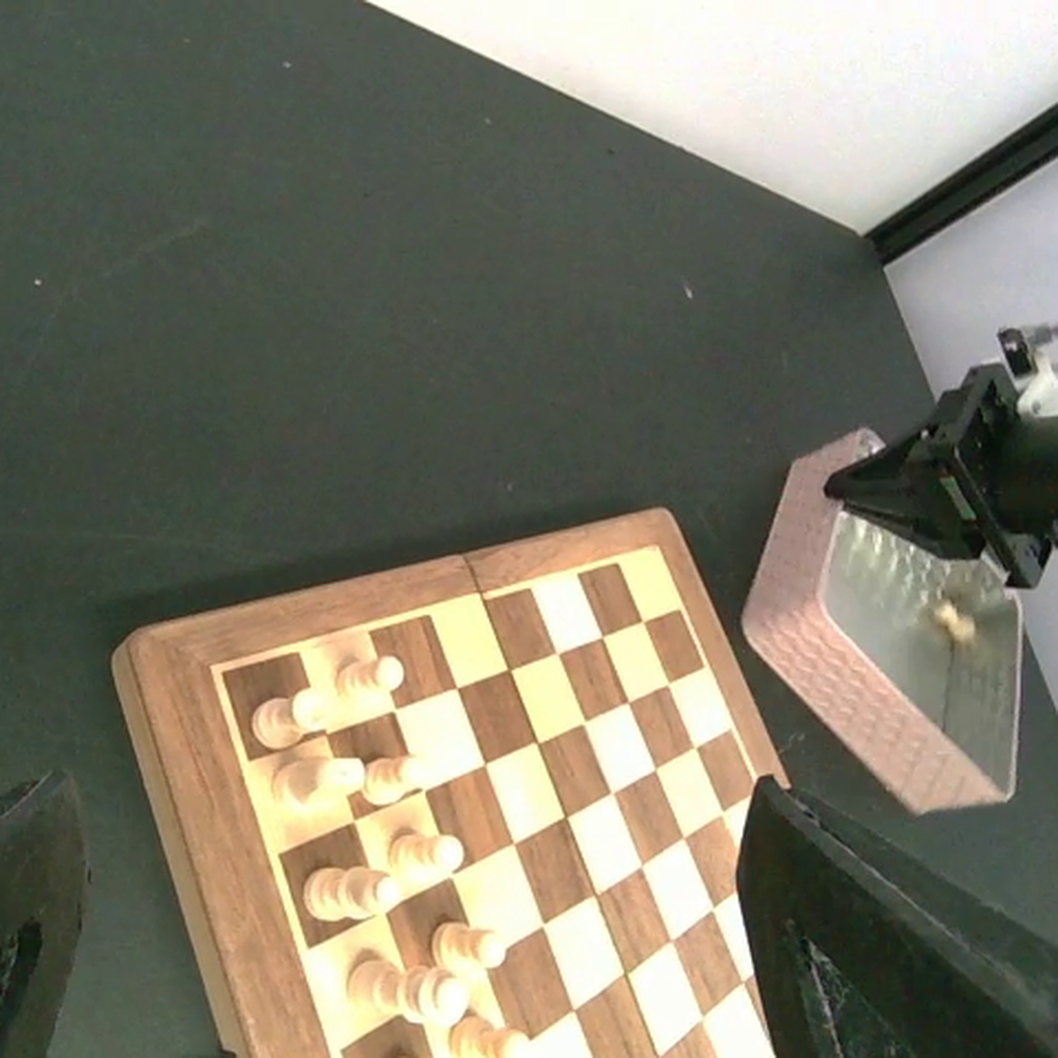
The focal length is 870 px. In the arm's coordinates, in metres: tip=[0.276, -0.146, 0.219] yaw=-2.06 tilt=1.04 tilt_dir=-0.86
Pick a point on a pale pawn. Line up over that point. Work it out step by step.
Pale pawn: pixel (342, 893)
Going straight down, the gripper lands at: (40, 924)
Error right in the image ≈ 0.074 m
Error up in the image ≈ 0.010 m
Image right, in the arm's axes = (cos(yaw), sin(yaw)) = (cos(-2.06), sin(-2.06)) = (-0.470, -0.883)
Image up, in the arm's axes = (-sin(yaw), cos(yaw)) = (0.883, -0.470)
Move = error right × image right + error up × image up = 0.074 × (-0.470, -0.883) + 0.010 × (0.883, -0.470) = (-0.026, -0.070) m
Goal = tip + move = (0.276, -0.146) + (-0.026, -0.070) = (0.250, -0.216) m
Length of the move = √((-0.026)² + (-0.070)²) = 0.075 m
Lined up before moving (within 0.02 m)? 0.075 ≥ 0.02, so no
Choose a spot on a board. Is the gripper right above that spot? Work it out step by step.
Board: pixel (576, 706)
Going straight down, the gripper lands at: (40, 924)
Error right in the image ≈ 0.190 m
Error up in the image ≈ 0.091 m
Image right, in the arm's axes = (cos(yaw), sin(yaw)) = (cos(-2.06), sin(-2.06)) = (-0.470, -0.883)
Image up, in the arm's axes = (-sin(yaw), cos(yaw)) = (0.883, -0.470)
Move = error right × image right + error up × image up = 0.190 × (-0.470, -0.883) + 0.091 × (0.883, -0.470) = (-0.009, -0.211) m
Goal = tip + move = (0.276, -0.146) + (-0.009, -0.211) = (0.267, -0.357) m
Length of the move = √((-0.009)² + (-0.211)²) = 0.211 m
Lined up (within 0.02 m)? 0.211 ≥ 0.02, so no
